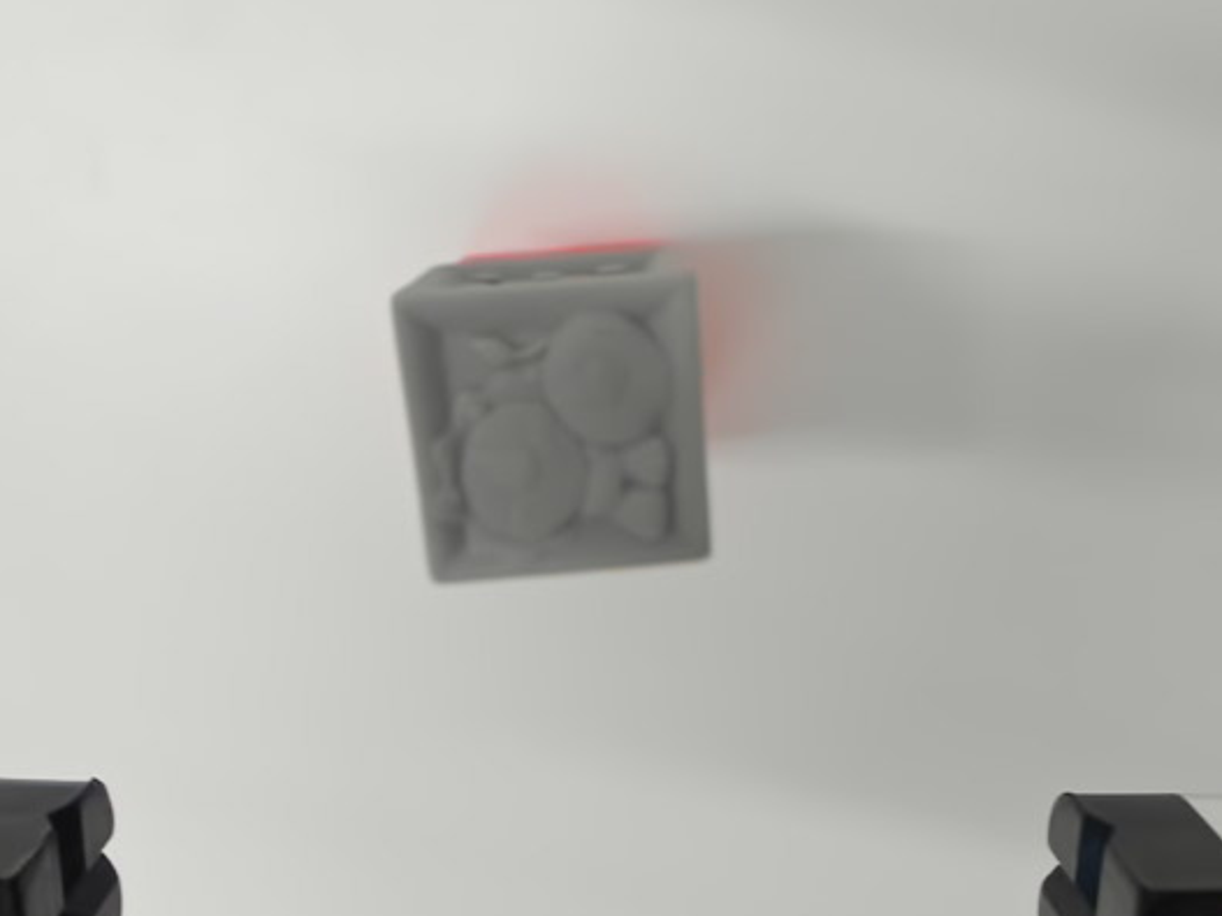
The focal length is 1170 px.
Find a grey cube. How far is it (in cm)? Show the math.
Position in the image: (548, 365)
Endpoints: (411, 425), (700, 399)
Size in the image = sqrt((700 - 411)**2 + (425 - 399)**2) = 290 px
True size ~ 5.3 cm
Distance from the camera = focal length * true size / size in the image = 1170 * 5.3 / 290 = 21.4 cm
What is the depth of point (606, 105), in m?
0.298
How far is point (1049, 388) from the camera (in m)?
0.317
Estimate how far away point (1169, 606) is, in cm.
33.4
